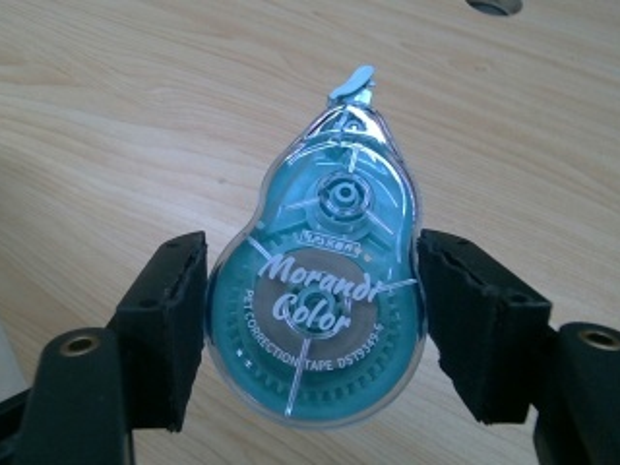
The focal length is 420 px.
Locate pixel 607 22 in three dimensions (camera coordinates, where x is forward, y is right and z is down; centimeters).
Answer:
(36.7, 24.6, -17.5)

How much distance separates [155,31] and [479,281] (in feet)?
1.057

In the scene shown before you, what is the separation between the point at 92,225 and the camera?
223mm

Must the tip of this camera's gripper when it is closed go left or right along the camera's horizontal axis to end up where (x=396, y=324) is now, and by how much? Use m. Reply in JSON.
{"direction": "right", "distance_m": 0.017}

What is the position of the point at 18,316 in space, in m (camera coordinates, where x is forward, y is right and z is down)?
(0.194, -0.142, 0.041)

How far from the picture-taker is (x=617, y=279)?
0.785 ft

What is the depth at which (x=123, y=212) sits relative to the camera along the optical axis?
230 mm

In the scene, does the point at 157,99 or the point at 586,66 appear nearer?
the point at 157,99

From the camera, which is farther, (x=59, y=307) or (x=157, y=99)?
(x=157, y=99)

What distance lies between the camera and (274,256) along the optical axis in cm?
9.1

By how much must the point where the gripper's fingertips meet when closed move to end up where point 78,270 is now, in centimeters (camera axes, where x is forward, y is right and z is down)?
(9.6, -12.0, 1.3)

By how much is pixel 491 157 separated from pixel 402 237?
0.698 feet

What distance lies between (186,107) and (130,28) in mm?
101

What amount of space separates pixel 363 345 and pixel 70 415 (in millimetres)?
55

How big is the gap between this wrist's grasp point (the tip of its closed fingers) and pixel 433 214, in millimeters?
155

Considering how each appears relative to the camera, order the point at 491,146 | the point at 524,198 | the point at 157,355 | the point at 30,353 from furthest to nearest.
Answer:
the point at 491,146
the point at 524,198
the point at 30,353
the point at 157,355

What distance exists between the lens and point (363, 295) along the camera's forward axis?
0.089 m

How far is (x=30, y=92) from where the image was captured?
270 millimetres

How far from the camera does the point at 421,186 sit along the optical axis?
0.850ft

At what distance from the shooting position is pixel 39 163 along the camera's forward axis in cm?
24.1

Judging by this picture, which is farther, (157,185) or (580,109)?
(580,109)

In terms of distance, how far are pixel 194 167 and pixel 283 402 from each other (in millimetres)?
192

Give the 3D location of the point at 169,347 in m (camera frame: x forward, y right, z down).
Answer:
(0.068, -0.023, 0.019)

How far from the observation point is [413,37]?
1.101 feet

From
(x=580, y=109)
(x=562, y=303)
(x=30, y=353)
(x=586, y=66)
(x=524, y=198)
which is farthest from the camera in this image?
(x=586, y=66)

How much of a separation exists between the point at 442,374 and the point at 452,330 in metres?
0.131

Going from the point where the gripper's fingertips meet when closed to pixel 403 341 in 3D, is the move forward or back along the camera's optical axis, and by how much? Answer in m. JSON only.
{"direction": "back", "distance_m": 0.024}
